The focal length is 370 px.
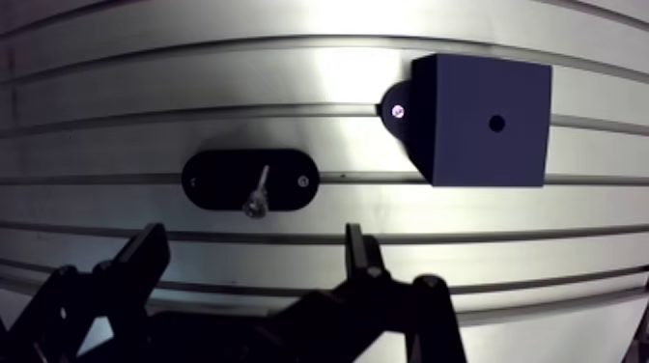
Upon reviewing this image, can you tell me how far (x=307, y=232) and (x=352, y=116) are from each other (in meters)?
0.095

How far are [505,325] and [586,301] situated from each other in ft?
0.339

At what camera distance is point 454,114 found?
0.619ft

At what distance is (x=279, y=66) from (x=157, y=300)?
237 millimetres

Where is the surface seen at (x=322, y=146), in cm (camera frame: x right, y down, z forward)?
(0.1, -3.3, 26.8)

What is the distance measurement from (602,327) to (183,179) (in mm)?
442

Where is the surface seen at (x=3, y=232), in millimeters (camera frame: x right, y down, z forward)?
(-364, 47, 307)

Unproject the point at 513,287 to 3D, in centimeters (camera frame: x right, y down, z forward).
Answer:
(17.8, 8.8, 30.0)

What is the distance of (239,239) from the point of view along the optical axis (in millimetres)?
295

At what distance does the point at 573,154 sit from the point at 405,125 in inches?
6.12

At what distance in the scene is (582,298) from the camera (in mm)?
299

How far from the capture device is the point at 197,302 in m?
0.312

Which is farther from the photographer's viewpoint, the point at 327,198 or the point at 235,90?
the point at 327,198

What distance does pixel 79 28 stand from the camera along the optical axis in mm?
244

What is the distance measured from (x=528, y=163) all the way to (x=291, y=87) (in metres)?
0.167

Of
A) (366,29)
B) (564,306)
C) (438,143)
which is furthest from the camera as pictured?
(564,306)

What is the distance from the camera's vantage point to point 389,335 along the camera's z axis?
30.7 centimetres

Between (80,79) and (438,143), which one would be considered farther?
(80,79)

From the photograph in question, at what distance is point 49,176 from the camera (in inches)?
11.19

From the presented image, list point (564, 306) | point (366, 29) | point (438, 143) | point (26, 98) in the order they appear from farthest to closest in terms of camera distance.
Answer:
point (564, 306), point (26, 98), point (366, 29), point (438, 143)

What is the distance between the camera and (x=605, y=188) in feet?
0.872

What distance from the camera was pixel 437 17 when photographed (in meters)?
0.236

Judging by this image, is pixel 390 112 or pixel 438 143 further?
pixel 390 112
